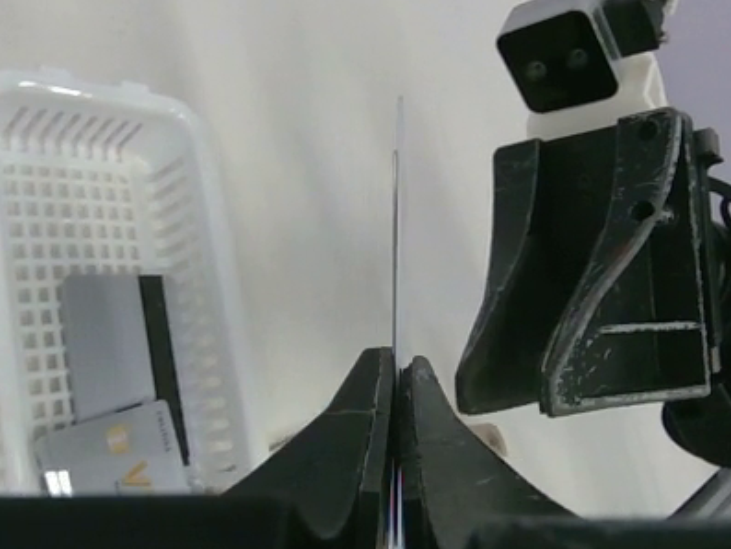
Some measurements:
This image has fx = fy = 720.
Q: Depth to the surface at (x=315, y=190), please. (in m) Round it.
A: 0.44 meters.
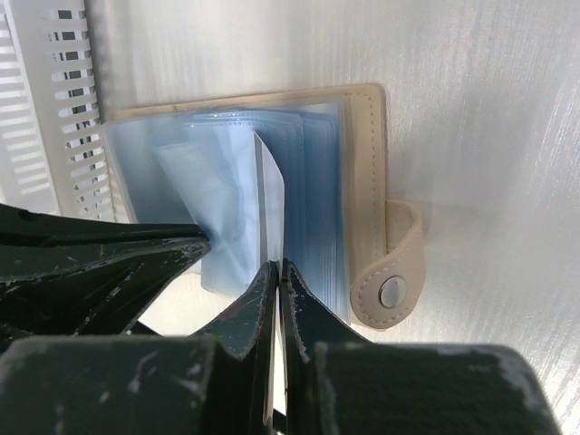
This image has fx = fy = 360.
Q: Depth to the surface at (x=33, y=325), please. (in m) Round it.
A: 0.15 meters.
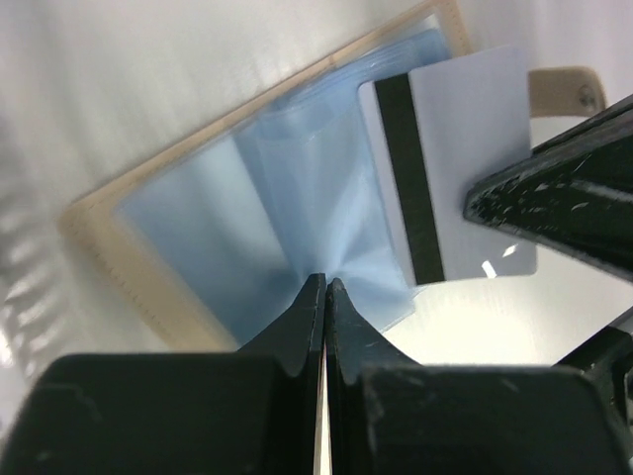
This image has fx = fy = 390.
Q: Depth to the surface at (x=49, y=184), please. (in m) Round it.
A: 0.11 meters.
